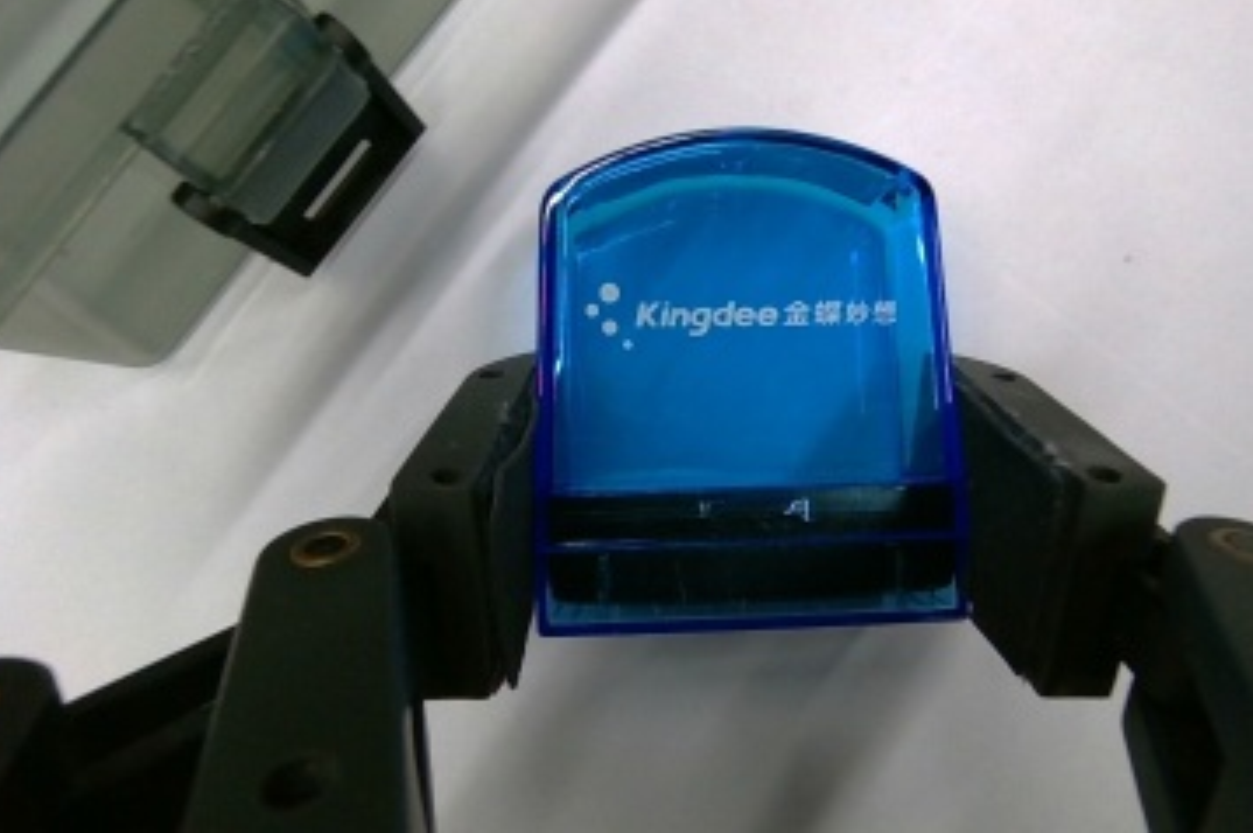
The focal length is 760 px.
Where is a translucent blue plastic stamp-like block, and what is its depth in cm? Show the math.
Position in the image: (754, 502)
Edges: (737, 130), (754, 624)
Span in the image = √((754 - 737)² + (624 - 130)²) = 494 px
True span ≈ 5.4 cm
Distance from the camera = focal length · true span / span in the image = 760 · 5.4 / 494 = 8.3 cm
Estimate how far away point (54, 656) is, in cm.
10.4
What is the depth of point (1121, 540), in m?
0.068
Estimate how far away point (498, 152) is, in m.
0.110
